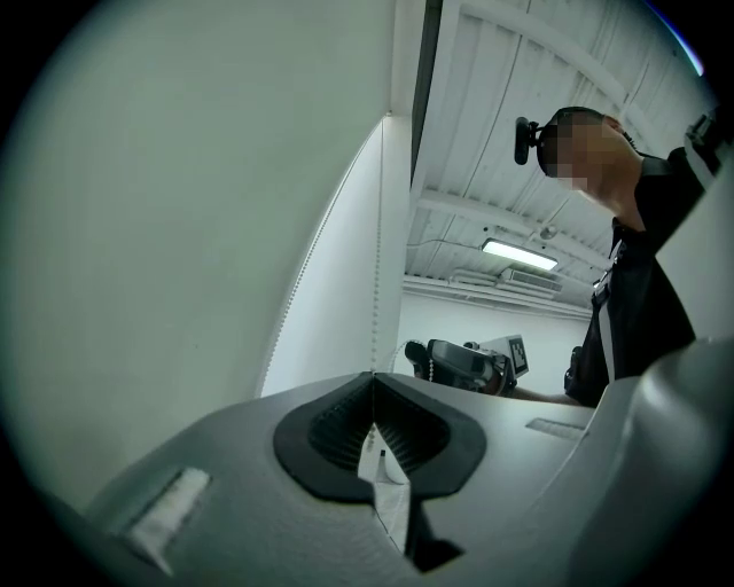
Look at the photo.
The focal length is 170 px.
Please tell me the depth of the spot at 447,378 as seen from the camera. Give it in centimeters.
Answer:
~22.1 centimeters
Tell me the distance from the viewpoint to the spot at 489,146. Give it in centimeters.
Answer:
~102.1 centimeters
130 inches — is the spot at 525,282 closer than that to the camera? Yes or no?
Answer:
Yes
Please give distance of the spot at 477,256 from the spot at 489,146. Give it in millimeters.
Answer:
~1489 millimeters
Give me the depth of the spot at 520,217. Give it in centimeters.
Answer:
~146.3 centimeters
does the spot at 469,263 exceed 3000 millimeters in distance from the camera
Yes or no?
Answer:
No
